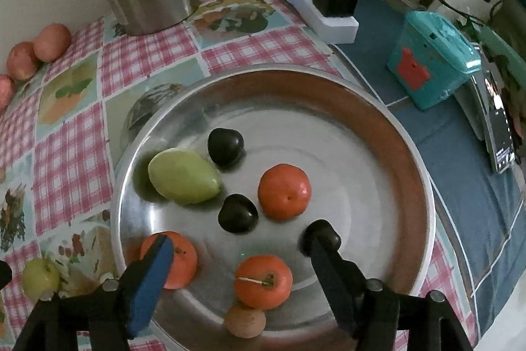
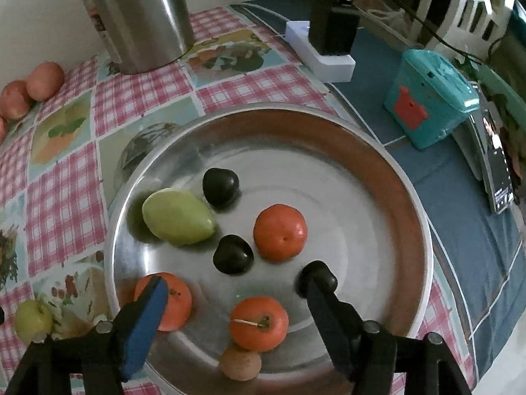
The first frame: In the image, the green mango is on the left.
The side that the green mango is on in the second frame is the left.
